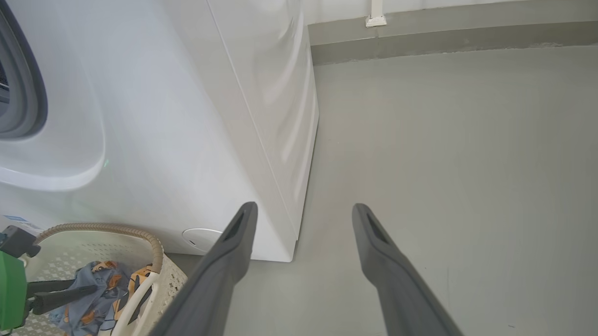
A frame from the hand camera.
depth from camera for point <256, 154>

The estimated depth of point <256, 154> from the camera is 244 millimetres.

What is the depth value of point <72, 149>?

Point <72, 149> is at a depth of 260 millimetres.

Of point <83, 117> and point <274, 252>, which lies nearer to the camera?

Between point <83, 117> and point <274, 252>, the one that comes first in depth is point <83, 117>.

